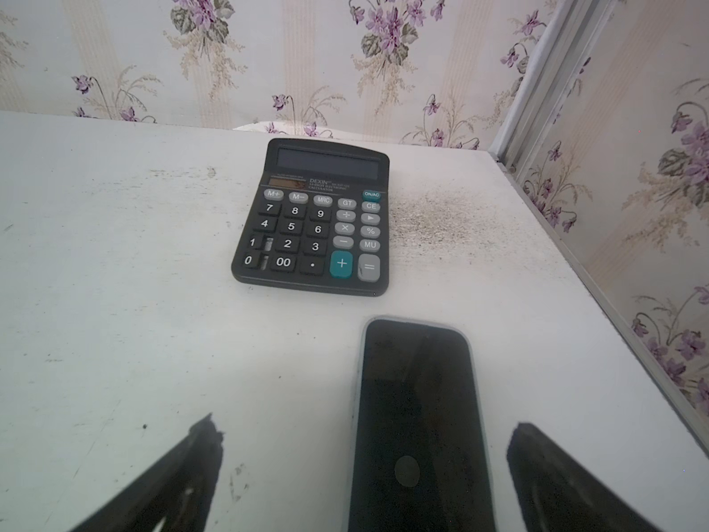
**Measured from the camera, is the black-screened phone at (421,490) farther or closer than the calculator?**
closer

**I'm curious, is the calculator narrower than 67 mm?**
no

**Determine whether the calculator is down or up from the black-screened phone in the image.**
up

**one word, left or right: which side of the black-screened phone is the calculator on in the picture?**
left

